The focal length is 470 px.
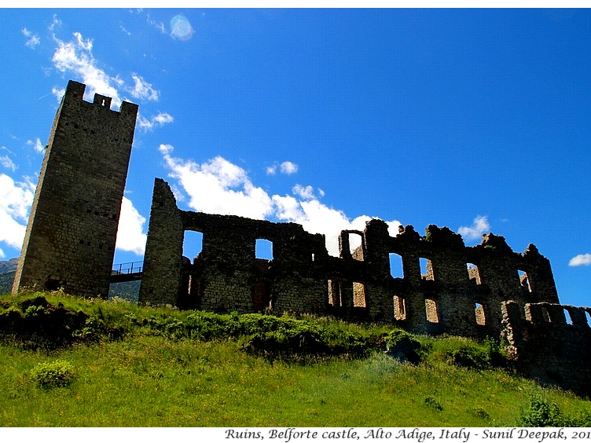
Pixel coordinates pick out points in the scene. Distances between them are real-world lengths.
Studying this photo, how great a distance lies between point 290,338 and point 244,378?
369 cm

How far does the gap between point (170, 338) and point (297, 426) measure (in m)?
7.55

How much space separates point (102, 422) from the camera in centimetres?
1053

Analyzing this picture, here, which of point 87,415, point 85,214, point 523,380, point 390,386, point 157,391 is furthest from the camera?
point 85,214

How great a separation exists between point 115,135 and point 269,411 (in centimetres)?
1890

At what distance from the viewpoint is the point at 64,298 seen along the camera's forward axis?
19060 mm

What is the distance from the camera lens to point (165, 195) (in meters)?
25.0

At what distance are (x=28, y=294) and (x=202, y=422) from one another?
36.0 ft

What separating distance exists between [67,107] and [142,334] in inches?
575

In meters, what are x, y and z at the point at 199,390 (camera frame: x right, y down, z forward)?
(-2.79, 4.90, 13.44)

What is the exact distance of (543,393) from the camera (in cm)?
1871

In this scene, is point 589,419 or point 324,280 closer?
point 589,419

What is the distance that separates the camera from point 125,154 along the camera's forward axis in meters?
25.5

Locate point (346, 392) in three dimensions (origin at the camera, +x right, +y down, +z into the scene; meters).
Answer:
(1.61, 5.43, 14.80)

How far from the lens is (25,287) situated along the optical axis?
20.5 m

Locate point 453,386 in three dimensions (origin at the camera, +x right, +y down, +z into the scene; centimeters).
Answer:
(569, 598, 1691)

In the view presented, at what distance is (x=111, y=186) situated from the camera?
2448 cm

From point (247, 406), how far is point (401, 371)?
7.22 m

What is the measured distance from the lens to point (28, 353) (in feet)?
47.2

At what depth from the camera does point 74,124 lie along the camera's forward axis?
24811 mm

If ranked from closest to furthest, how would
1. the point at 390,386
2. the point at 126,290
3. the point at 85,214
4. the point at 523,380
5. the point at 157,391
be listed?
the point at 157,391 → the point at 390,386 → the point at 523,380 → the point at 85,214 → the point at 126,290

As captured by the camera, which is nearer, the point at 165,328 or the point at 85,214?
the point at 165,328

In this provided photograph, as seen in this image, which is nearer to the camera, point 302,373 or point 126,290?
point 302,373
